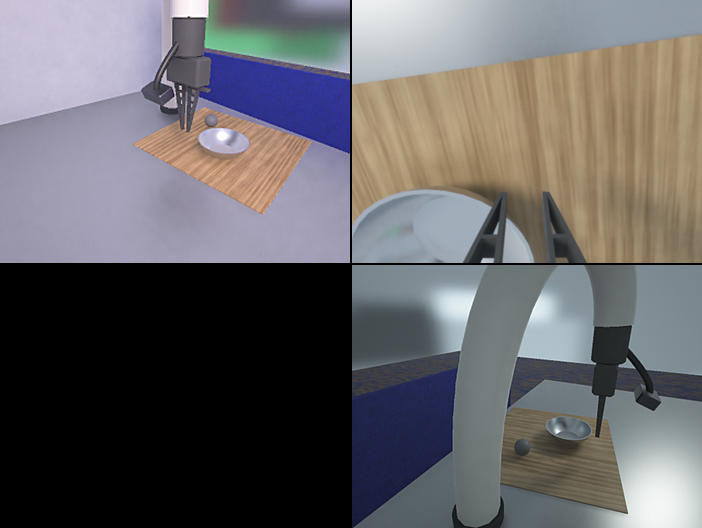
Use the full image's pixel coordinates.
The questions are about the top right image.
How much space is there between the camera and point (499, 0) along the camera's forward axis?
0.523ft

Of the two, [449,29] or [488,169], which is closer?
[449,29]

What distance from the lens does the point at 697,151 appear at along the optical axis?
19.0 cm

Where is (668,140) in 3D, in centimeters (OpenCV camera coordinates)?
(10.3, 0.7, 18.8)

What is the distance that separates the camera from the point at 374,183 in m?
0.207

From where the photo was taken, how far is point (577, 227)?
218mm

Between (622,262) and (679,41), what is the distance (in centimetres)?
18.8

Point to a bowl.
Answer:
(430, 229)

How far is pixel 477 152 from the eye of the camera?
19.5cm

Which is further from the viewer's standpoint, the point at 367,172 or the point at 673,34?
the point at 367,172

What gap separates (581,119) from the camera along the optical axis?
18.3 centimetres

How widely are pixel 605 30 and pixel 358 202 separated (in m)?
0.232

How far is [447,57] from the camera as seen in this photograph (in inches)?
6.79

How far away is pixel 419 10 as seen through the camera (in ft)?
0.533

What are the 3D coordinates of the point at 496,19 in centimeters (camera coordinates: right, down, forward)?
(-1.9, -7.1, 16.3)

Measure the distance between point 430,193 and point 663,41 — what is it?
0.575 feet

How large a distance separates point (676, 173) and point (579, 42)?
0.124 metres
